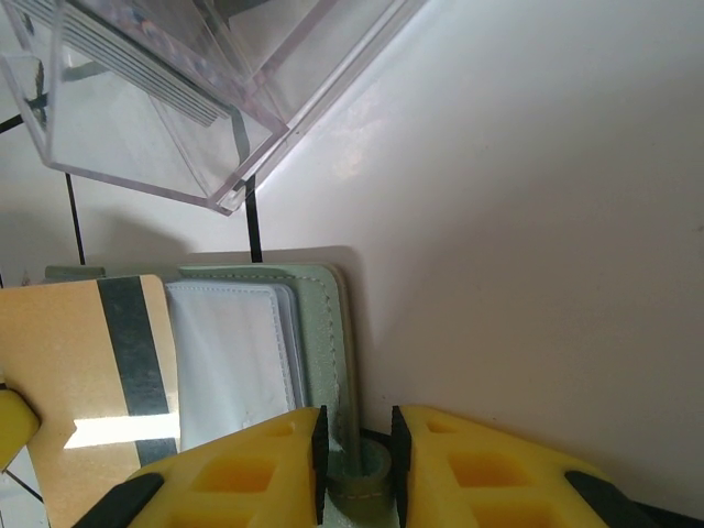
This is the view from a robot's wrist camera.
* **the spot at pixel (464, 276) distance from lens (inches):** 3.1
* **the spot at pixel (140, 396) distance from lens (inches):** 4.9
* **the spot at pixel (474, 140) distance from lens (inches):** 2.9
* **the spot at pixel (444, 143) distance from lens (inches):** 3.0
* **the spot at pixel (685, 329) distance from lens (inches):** 2.4
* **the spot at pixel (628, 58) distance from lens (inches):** 2.4
